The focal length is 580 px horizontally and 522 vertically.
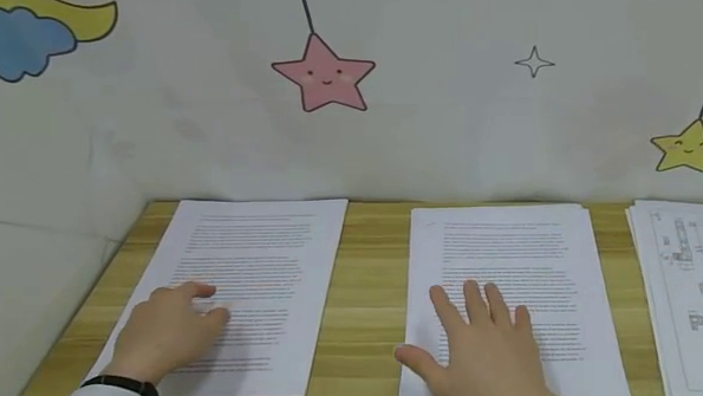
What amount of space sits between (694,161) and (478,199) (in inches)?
10.73

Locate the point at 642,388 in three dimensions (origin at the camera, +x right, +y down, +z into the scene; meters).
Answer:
(0.267, 0.196, 0.490)

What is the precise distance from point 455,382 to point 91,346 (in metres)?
0.392

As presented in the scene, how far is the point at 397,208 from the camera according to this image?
0.745 meters

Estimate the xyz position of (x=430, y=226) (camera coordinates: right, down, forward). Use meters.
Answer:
(0.095, 0.039, 0.696)

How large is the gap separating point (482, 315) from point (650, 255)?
25.3 centimetres

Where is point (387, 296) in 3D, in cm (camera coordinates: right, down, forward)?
(4.0, 11.9, 62.8)

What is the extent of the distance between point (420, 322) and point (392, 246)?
12.3 cm

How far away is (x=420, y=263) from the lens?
0.655m

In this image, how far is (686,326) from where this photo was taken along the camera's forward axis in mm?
530

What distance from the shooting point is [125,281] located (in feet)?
2.316

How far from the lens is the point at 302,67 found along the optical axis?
62.3 centimetres

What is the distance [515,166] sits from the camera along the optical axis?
0.699 m

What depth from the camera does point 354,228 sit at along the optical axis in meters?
0.721

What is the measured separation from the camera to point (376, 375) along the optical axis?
21.76 inches

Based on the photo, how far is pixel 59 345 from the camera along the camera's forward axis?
64.9 cm

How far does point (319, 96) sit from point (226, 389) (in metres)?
0.339
